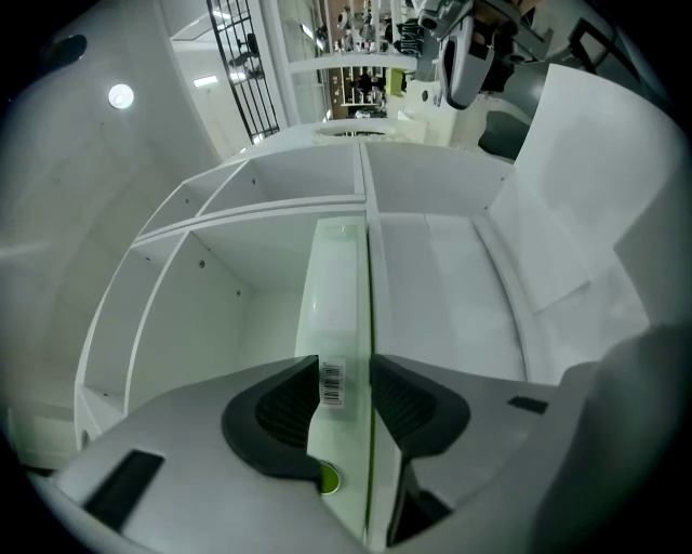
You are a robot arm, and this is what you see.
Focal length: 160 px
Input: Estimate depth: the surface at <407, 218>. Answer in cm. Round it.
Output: Roughly 54 centimeters.
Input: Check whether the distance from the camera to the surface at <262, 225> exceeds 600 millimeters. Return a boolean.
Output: False
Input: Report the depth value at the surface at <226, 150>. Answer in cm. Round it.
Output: Roughly 333 centimeters.
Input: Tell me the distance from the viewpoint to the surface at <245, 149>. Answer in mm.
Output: Roughly 1267 millimeters.
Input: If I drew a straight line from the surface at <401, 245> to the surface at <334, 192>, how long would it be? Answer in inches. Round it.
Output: Roughly 10 inches.
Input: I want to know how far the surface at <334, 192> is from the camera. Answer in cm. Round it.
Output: Roughly 47 centimeters.
